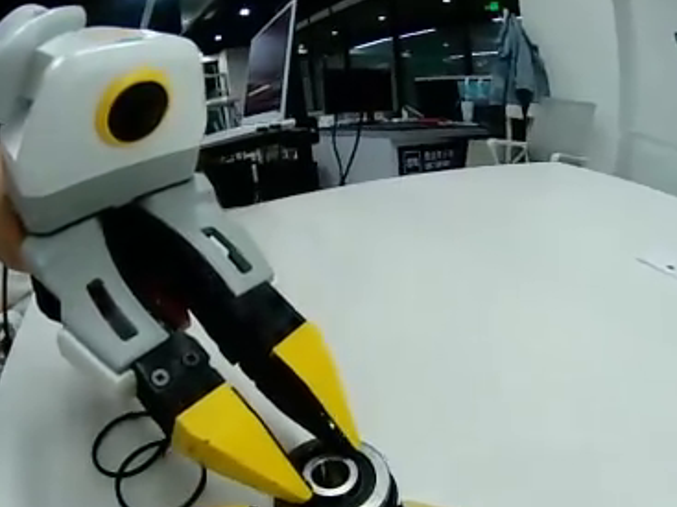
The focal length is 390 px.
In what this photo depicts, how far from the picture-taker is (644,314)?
229mm

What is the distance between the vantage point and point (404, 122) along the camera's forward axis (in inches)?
93.57

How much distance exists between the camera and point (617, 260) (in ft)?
1.055

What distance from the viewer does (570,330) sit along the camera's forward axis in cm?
21.9

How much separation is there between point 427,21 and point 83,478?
4.390m

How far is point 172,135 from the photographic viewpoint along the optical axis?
0.130 metres

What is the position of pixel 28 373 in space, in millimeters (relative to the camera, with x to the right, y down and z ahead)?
(-231, 78, 214)

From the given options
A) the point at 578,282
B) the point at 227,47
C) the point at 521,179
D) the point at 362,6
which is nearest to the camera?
the point at 578,282

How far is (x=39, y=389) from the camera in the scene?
195 millimetres

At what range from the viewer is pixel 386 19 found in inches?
151.03

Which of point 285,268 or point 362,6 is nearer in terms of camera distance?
point 285,268

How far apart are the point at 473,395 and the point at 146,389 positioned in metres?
0.147

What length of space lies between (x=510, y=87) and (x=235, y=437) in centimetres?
249.1

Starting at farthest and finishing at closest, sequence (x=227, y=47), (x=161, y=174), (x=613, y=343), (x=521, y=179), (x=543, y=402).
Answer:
(x=227, y=47), (x=521, y=179), (x=613, y=343), (x=543, y=402), (x=161, y=174)

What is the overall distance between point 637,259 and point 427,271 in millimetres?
245

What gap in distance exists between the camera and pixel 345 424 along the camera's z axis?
0.125m

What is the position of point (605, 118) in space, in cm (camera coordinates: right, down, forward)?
(150.5, -83.8, 175.0)

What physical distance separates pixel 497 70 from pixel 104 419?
261.7 centimetres

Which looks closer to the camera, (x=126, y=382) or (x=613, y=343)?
(x=126, y=382)

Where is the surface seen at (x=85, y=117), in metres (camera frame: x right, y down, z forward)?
(-0.073, -0.045, 0.095)

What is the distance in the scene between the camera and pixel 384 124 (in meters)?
2.315

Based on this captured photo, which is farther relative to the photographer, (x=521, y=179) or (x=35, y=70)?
(x=521, y=179)

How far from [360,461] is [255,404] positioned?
77 mm
